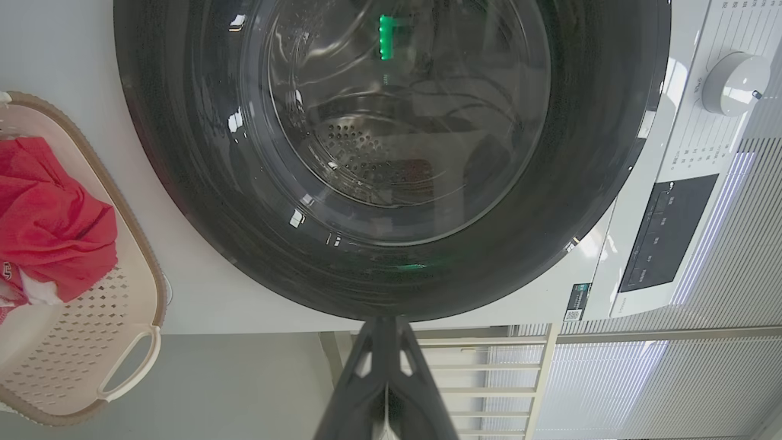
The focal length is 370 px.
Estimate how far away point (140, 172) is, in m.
0.410
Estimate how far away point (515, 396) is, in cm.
185.4
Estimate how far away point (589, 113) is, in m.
0.324
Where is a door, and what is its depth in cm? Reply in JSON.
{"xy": [202, 189], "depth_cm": 37.9}
